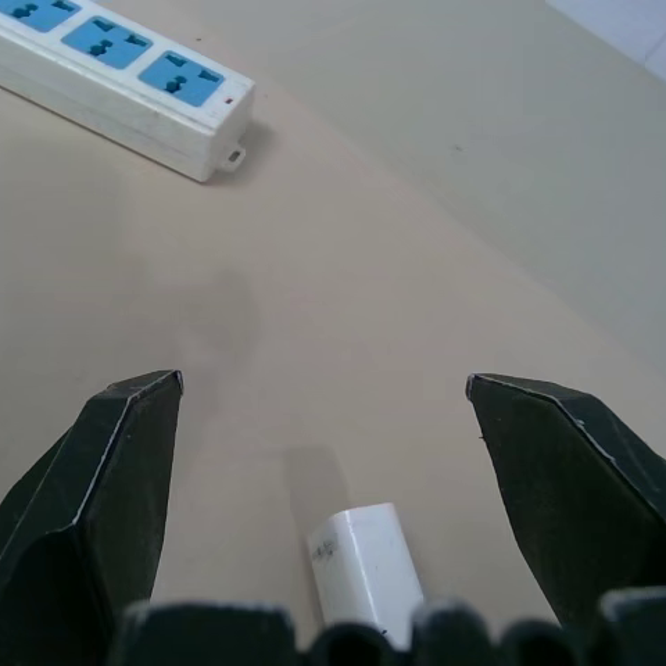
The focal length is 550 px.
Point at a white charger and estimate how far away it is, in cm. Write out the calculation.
Location: (366, 568)
Opposite edges: (318, 592), (414, 569)
Apparent span = sqrt((414 - 318)^2 + (592 - 569)^2) = 99 px
Actual span ≈ 3.2 cm
Distance = focal length * actual span / apparent span = 550 * 3.2 / 99 = 17.8 cm
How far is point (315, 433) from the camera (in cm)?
21.6
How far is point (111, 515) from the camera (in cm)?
6.4
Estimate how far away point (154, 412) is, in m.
0.084
